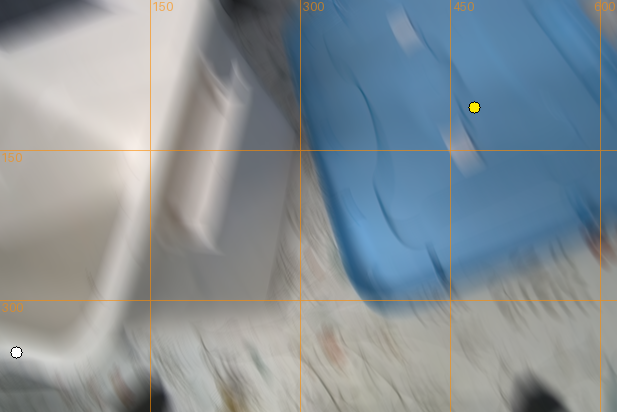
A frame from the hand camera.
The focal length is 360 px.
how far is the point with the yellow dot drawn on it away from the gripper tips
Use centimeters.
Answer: 26.9
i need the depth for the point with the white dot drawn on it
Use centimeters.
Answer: 18.4
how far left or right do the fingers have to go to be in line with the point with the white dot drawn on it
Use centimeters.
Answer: 16.5 to the left
